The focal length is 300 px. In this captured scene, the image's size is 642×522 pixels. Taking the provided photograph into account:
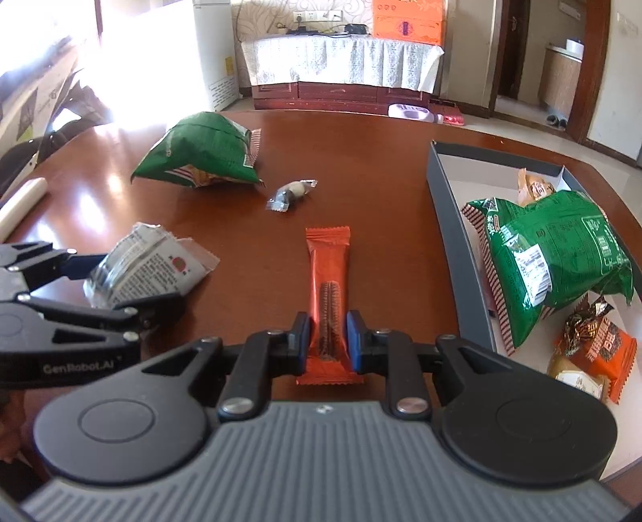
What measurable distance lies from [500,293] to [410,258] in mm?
72

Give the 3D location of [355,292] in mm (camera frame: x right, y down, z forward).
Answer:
(19, 28, 192)

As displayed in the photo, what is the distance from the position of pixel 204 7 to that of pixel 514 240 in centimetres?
214.2

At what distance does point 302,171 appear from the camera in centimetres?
30.7

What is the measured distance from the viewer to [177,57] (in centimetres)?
147.6

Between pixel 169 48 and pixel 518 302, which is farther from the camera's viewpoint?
pixel 169 48

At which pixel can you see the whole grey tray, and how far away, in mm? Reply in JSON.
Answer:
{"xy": [449, 225], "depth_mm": 209}

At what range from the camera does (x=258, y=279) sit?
0.202m

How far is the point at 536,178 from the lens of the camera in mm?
220

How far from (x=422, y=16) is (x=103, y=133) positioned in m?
1.644

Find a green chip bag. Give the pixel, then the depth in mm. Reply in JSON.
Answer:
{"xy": [553, 257], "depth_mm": 128}

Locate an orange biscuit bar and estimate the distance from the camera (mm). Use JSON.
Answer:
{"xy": [328, 272], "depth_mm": 187}

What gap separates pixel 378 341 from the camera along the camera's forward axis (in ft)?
0.324

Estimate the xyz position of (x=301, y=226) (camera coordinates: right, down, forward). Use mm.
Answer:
(-20, -18, 241)

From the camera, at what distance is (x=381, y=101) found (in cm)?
170.0

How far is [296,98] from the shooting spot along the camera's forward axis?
1817mm

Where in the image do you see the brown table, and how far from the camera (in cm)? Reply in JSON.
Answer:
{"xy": [381, 169], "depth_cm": 30.9}

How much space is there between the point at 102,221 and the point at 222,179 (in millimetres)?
149

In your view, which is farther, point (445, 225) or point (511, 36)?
point (511, 36)

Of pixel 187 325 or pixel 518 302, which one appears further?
pixel 187 325

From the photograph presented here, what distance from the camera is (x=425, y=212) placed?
252mm
